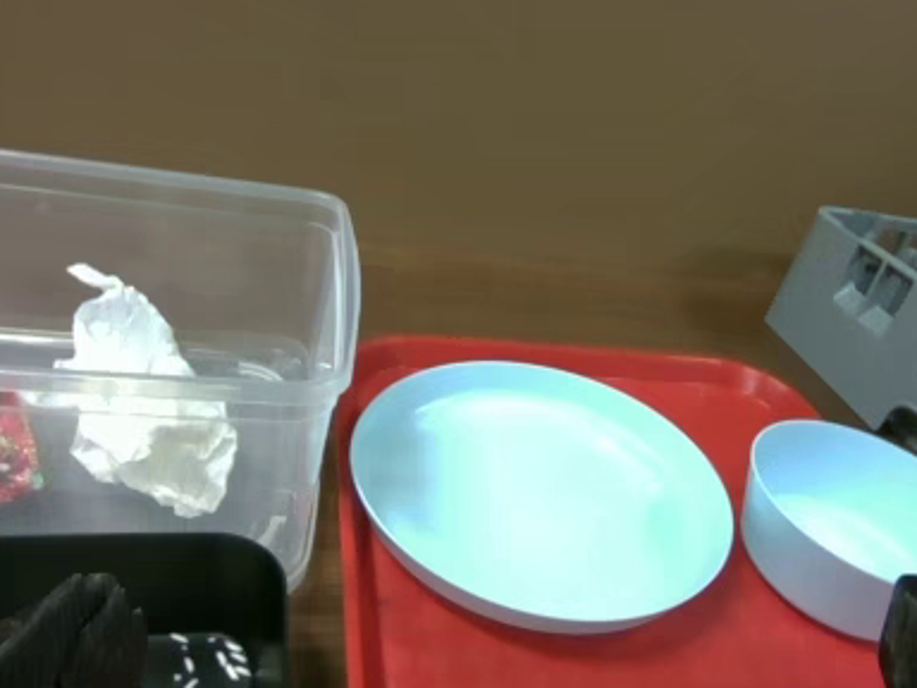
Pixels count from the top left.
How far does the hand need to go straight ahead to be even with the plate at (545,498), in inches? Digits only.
9
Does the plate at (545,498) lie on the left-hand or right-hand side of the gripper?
right
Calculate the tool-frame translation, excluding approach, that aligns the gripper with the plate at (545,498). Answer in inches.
1 right; 7 down
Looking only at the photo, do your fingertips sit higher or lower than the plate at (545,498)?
lower
